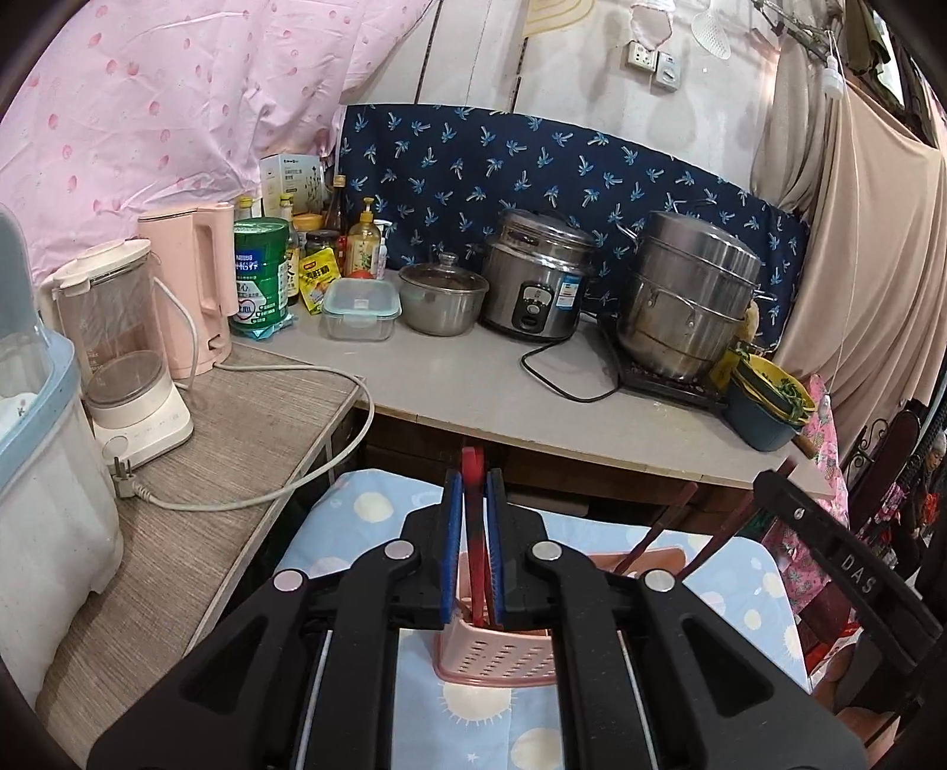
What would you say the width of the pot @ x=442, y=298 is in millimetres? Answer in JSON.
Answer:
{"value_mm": 176}
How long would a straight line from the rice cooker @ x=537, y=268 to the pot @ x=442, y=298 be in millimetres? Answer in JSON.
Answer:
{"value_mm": 200}
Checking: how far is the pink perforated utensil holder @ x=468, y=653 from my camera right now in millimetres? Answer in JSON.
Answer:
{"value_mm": 204}
